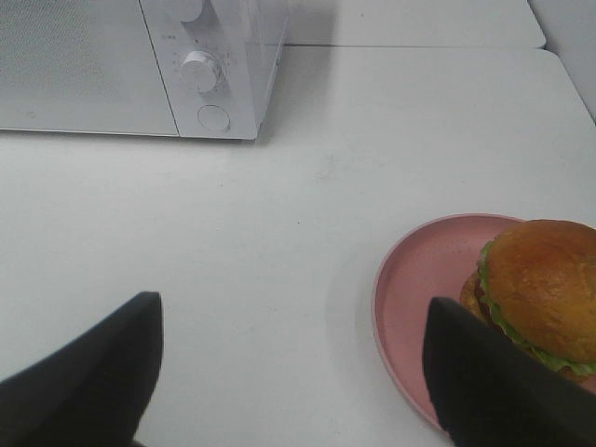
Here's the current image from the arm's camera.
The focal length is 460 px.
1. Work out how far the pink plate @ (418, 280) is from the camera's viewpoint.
401 mm.
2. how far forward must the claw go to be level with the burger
148 mm.
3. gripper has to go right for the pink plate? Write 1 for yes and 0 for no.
1
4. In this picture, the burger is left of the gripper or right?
Right.
